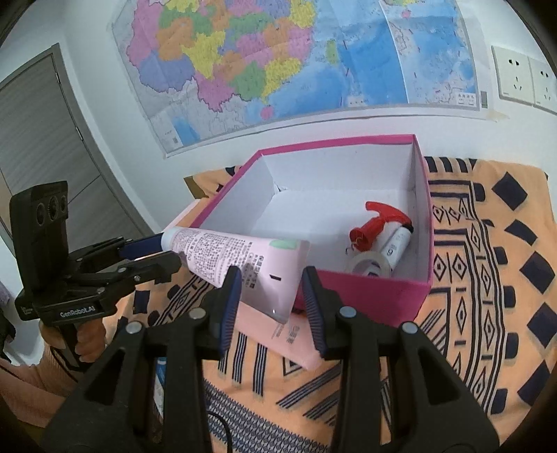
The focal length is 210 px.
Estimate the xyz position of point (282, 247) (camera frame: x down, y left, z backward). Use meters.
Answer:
(0.017, -0.007, -0.125)

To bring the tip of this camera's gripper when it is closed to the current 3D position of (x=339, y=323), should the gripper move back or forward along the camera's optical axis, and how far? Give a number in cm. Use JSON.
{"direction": "back", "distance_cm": 5.9}

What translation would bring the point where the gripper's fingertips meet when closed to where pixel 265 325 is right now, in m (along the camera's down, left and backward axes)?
(0.086, 0.007, -0.095)

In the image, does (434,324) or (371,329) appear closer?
(371,329)

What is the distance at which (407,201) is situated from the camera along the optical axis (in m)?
0.29

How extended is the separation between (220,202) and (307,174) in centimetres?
17.1

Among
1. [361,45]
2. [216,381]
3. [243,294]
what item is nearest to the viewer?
[243,294]

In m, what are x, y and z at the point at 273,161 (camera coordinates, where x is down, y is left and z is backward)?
(-0.113, -0.006, -0.411)

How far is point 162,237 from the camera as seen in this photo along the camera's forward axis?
7.61 inches

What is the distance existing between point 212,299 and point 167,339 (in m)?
0.03

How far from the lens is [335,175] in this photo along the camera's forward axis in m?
0.37

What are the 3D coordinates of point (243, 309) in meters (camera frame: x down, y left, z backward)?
(0.112, 0.032, -0.247)

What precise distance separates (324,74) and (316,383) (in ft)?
1.41

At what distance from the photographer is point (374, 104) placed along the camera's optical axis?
28.3 centimetres

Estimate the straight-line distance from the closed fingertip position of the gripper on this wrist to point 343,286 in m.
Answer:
0.07

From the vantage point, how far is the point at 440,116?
0.23 meters

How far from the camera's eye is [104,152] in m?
1.04

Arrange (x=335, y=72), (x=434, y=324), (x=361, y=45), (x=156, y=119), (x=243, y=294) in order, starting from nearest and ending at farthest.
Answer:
(x=243, y=294)
(x=434, y=324)
(x=361, y=45)
(x=335, y=72)
(x=156, y=119)

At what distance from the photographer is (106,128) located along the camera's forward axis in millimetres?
886

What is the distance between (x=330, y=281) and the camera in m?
0.16

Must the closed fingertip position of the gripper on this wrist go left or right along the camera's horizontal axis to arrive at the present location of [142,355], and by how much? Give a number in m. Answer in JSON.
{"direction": "left", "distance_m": 0.044}

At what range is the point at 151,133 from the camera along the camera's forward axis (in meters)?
0.68

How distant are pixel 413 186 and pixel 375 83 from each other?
0.589 feet

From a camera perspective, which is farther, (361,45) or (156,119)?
(156,119)

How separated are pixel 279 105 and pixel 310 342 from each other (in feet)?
1.30

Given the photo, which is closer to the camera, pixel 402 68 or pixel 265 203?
pixel 402 68

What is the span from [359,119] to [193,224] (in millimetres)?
320
